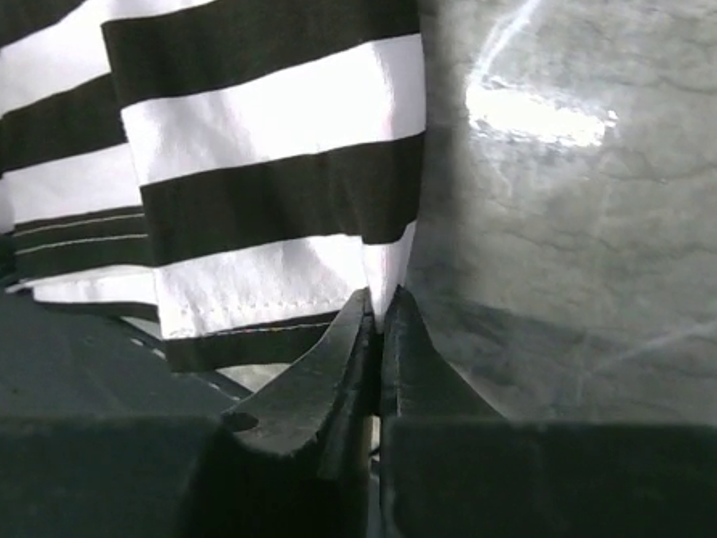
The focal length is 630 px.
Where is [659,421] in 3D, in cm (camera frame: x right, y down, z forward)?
(6.0, 3.0, 12.3)

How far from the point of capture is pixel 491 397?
0.146 m

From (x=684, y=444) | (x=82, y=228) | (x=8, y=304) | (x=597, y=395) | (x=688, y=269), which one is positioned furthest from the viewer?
(x=8, y=304)

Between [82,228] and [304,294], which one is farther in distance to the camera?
[82,228]

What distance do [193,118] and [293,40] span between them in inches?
1.35

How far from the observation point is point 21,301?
27.2 cm

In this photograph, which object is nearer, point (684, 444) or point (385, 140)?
point (684, 444)

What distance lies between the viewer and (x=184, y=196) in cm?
15.6

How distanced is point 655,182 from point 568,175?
16 mm

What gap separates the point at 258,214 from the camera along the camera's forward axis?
0.152m

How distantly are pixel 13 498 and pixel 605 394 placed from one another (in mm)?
118

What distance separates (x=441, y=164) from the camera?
0.132 metres

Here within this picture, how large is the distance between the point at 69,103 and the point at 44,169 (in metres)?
0.029

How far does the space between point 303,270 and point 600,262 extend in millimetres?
67

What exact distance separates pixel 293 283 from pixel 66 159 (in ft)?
0.309

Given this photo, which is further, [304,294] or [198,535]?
[304,294]

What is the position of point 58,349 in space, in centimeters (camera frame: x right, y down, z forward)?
(-12.0, 3.2, 26.5)

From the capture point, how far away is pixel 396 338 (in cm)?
11.3

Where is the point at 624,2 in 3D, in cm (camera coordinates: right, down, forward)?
(4.4, -4.4, 10.0)

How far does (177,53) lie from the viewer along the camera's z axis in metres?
0.149

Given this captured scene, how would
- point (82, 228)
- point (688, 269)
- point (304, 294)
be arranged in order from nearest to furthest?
point (688, 269) → point (304, 294) → point (82, 228)

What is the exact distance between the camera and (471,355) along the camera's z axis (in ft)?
0.478

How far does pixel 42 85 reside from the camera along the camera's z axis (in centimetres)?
19.4
